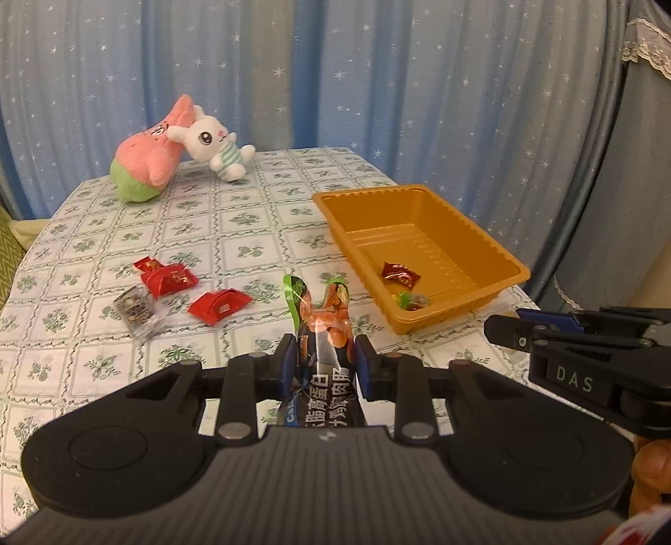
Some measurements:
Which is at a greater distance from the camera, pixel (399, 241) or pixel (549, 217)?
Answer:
pixel (549, 217)
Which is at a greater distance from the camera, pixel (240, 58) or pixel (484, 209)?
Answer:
pixel (484, 209)
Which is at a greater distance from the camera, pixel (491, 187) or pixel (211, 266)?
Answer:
pixel (491, 187)
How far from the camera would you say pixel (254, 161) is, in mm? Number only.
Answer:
739
